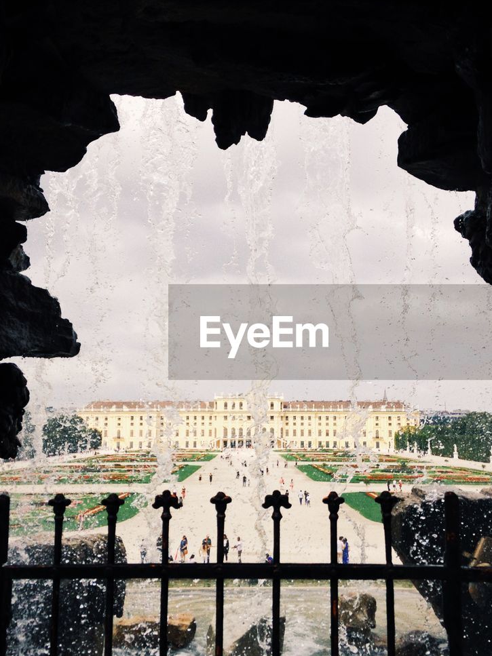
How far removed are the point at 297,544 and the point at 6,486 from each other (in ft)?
47.1

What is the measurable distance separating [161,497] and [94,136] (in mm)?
3081

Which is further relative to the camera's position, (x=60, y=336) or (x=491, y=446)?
(x=491, y=446)

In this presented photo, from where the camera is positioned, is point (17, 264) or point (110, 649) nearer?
point (110, 649)

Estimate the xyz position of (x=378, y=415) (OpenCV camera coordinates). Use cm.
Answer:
(1156, 765, 5468)

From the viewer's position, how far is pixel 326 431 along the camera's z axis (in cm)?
6881

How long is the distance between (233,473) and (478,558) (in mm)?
32500

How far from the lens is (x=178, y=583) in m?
13.9

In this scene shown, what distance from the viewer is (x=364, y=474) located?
30.5 metres

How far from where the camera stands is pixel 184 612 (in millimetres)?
11190

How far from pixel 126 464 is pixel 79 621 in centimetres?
3118

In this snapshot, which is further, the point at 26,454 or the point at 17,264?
the point at 26,454

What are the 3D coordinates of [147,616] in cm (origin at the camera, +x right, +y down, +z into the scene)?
(-156, 459, 1007)

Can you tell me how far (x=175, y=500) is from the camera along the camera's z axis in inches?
87.0

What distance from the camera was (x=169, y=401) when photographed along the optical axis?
80.6 ft

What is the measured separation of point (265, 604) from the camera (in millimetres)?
11916

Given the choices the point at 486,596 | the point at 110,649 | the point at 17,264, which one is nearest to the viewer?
the point at 110,649

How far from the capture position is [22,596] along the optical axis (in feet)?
32.1

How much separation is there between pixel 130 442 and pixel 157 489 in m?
37.9

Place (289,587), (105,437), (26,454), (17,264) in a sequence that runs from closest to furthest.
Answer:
(17,264) → (289,587) → (26,454) → (105,437)

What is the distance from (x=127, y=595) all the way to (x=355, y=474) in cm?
2105

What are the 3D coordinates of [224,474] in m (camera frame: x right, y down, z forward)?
(-1.34, 9.12, 39.26)

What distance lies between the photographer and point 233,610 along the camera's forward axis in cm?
1151
